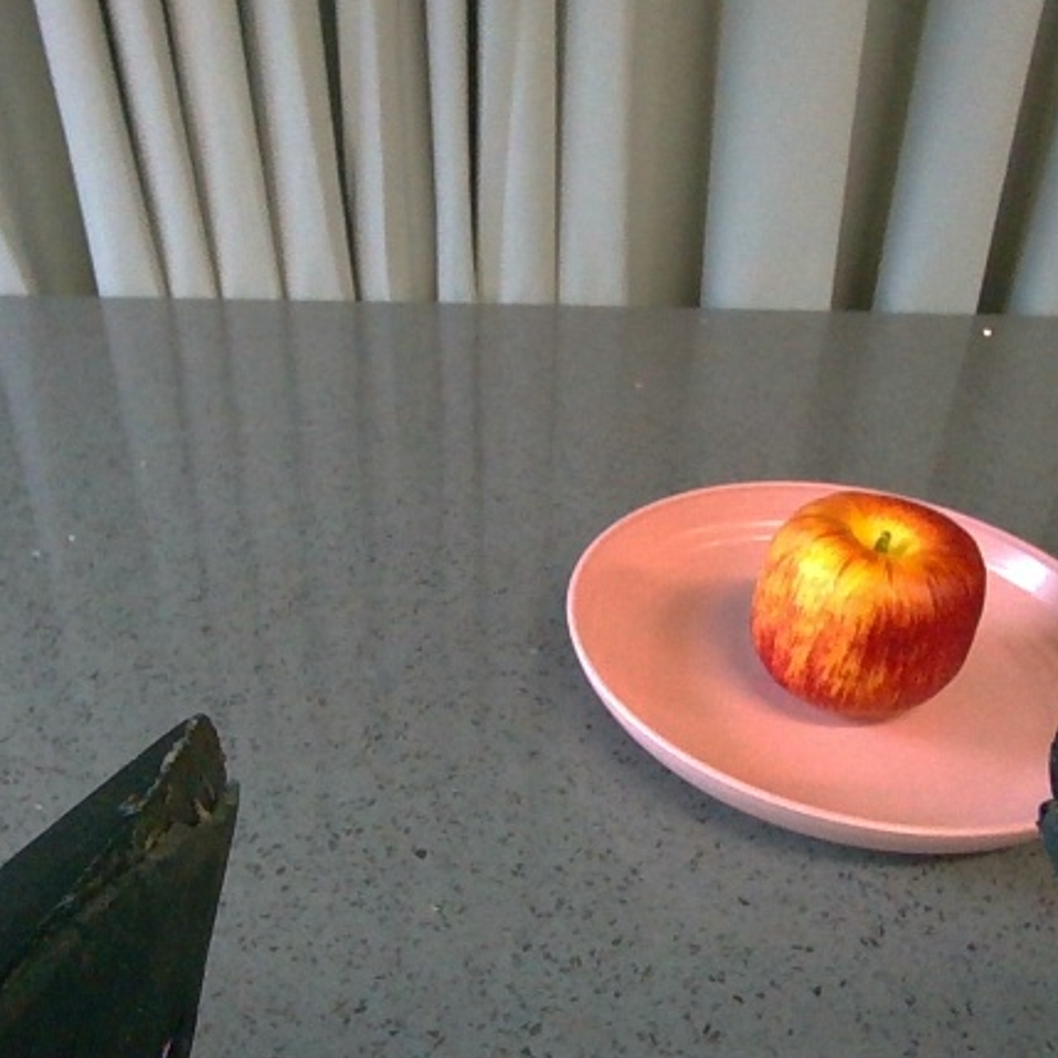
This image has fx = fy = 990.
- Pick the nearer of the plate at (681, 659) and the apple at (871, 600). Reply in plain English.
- The apple, it seems.
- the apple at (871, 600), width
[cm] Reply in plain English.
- Around 6.7 cm across.
